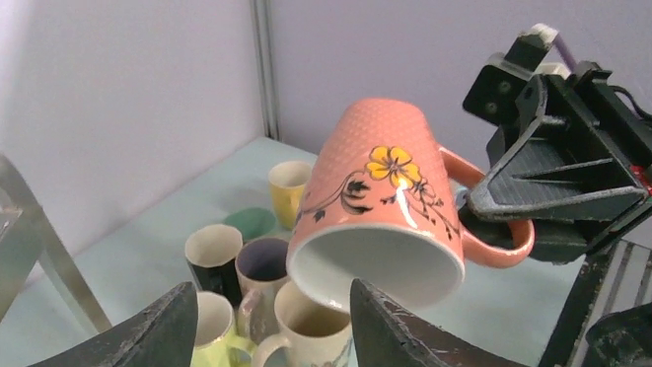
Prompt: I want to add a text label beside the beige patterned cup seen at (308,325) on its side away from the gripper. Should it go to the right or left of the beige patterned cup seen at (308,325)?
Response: right

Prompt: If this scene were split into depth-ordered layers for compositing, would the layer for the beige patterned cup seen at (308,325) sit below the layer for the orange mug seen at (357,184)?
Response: yes

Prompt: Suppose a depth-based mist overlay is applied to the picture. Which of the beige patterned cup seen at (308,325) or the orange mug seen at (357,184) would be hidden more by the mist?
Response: the beige patterned cup

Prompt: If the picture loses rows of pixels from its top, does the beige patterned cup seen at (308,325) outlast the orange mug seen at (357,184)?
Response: yes

